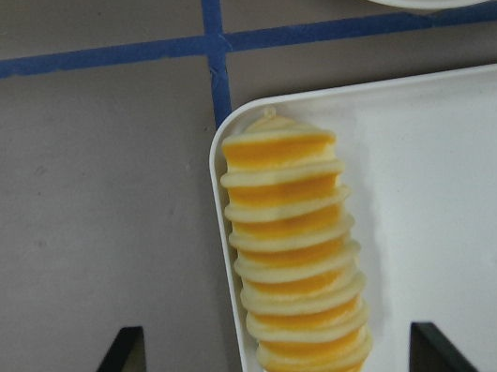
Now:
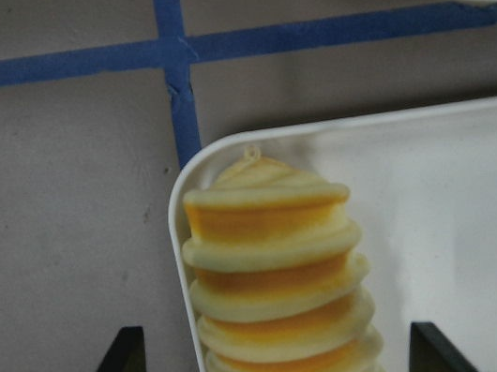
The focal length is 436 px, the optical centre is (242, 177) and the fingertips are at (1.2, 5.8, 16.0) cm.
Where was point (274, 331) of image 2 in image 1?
[286, 229]
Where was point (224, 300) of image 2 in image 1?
[252, 207]
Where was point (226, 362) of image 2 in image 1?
[251, 258]
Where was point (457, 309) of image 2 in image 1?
[413, 232]
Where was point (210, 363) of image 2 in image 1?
[238, 265]
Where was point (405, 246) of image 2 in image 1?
[376, 184]
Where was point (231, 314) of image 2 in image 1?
[257, 217]
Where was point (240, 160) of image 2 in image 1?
[261, 118]
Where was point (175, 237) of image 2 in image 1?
[214, 175]
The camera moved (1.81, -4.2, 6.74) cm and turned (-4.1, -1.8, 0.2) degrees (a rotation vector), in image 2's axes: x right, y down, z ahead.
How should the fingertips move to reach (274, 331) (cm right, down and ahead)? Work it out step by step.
Same point in image 1: (286, 229)
Lens distortion: small
Corrected for the turn = (286, 229) rotated by (4.1, 1.8, -0.2) degrees = (300, 198)
Parallax in y = 198 - 331 = -133 px
Pixels from centre = 198 - 177 = 21 px
Depth = (focal length * move down - pixels from centre * move ahead) / parallax = (436 * (-4.2) - 21 * 6.74) / (-133) = (-1831.2 - 141.54) / (-133) = -1972.74 / (-133) = 14.8 cm
Right of the camera = (x - centre x) * depth / focal length = (274 - 242) * 14.8 / 436 = 1.1 cm
Down from the camera = (y - centre y) * depth / focal length = (331 - 177) * 14.8 / 436 = 5.2 cm
From the fingertips = (right, down, depth) - fingertips = (1.1, 5.2, 14.8) - (1.2, 5.8, 16.0) = (-0.1, -0.6, -1.2) cm
Between the fingers? yes
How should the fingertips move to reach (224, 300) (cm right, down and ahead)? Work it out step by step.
Same point in image 1: (252, 207)
Lens distortion: small
Corrected for the turn = (252, 207) rotated by (4.1, 1.8, -0.2) degrees = (266, 176)
Parallax in y = 176 - 300 = -124 px
Pixels from centre = 176 - 177 = -1 px
Depth = (focal length * move down - pixels from centre * move ahead) / parallax = (436 * (-4.2) - (-1) * 6.74) / (-124) = (-1831.2 - (-6.74)) / (-124) = -1824.46 / (-124) = 14.7 cm
Right of the camera = (x - centre x) * depth / focal length = (224 - 242) * 14.7 / 436 = -0.6 cm
Down from the camera = (y - centre y) * depth / focal length = (300 - 177) * 14.7 / 436 = 4.1 cm
From the fingertips = (right, down, depth) - fingertips = (-0.6, 4.1, 14.7) - (1.2, 5.8, 16.0) = (-1.8, -1.7, -1.3) cm
Between the fingers? maybe
